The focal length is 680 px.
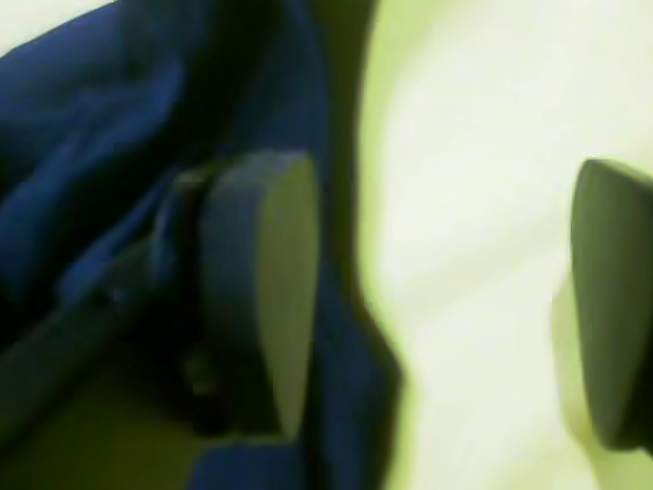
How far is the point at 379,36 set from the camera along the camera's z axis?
0.725 feet

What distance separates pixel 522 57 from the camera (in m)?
0.185

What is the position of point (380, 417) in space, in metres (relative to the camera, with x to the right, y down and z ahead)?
(0.016, 0.049, 0.196)

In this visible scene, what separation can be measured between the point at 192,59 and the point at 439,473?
0.537 feet

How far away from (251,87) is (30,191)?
119 millimetres

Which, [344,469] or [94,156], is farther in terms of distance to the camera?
[94,156]

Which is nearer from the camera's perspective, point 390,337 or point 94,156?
point 390,337

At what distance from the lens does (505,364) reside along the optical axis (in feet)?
0.570

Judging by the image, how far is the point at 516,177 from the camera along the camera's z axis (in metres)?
0.180

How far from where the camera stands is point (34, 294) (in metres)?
0.314

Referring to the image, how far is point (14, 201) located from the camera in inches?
12.50

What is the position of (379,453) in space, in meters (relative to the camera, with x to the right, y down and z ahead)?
(0.016, 0.059, 0.195)

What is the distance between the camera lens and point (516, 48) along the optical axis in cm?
18.7

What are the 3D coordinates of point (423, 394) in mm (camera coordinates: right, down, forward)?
(27, 41, 188)

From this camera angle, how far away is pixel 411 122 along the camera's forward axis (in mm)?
207

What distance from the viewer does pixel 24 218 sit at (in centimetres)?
30.9

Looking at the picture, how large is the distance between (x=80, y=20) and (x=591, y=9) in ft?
0.733

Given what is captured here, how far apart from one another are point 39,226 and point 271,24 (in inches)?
5.26

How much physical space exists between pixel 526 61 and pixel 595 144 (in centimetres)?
3.3

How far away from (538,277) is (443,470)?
5.8cm
